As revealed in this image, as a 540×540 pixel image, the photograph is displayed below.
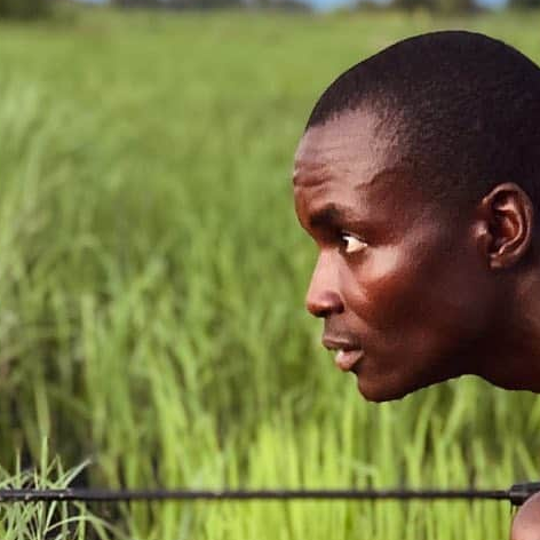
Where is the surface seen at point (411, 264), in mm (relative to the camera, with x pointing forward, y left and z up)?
(1393, -119, 4)

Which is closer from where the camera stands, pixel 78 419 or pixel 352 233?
pixel 352 233

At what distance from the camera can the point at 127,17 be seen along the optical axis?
24277 mm

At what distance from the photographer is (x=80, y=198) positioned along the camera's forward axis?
457 cm

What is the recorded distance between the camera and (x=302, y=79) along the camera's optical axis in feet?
31.5

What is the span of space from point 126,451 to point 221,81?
6593mm

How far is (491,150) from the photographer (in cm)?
137

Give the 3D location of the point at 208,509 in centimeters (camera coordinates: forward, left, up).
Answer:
(239, 9, -35)

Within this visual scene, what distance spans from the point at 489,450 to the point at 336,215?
180cm

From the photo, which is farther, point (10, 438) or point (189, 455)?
point (10, 438)

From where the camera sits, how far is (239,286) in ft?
11.9

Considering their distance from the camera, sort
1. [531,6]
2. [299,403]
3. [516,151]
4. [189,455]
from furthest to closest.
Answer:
[531,6] → [299,403] → [189,455] → [516,151]

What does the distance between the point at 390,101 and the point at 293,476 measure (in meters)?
1.24

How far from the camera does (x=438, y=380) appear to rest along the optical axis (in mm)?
1461

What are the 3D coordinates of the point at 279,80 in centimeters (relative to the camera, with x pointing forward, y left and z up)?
(951, -6, 107)

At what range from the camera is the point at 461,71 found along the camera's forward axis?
139 centimetres

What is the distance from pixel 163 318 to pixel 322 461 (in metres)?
0.80

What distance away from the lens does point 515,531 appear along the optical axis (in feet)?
5.75

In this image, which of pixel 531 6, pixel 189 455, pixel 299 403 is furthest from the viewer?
pixel 531 6

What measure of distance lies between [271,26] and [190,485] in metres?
16.4

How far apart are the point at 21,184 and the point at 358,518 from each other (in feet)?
7.22

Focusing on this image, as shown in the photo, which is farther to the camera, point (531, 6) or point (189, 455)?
point (531, 6)

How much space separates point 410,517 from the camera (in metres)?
2.36
